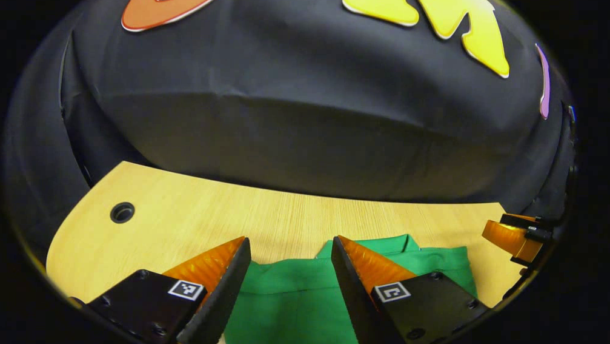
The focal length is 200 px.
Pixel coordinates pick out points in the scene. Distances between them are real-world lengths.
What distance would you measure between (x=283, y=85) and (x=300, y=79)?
0.080ft

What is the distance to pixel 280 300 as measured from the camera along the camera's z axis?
17.2 cm

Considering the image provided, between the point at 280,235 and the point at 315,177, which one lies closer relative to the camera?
the point at 280,235

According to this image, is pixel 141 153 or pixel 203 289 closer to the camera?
pixel 203 289

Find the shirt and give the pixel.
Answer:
[297,312]

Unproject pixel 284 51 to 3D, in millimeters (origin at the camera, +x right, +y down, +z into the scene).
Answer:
(-24, -175, 202)

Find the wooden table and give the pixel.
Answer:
[182, 227]

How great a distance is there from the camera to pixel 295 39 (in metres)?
0.191

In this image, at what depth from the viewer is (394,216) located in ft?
1.041

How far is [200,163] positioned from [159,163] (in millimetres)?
118

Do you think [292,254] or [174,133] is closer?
[292,254]

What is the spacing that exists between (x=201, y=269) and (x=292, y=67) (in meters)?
0.255

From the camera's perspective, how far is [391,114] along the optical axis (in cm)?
23.6

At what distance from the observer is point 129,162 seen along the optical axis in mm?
316

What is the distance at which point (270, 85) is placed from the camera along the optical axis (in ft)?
0.754

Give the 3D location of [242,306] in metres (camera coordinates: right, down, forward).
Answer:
(-0.067, 0.171, 0.158)

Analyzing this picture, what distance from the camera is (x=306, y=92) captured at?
0.762 ft

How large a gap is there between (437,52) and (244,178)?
0.399 metres

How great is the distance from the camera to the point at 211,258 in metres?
0.102
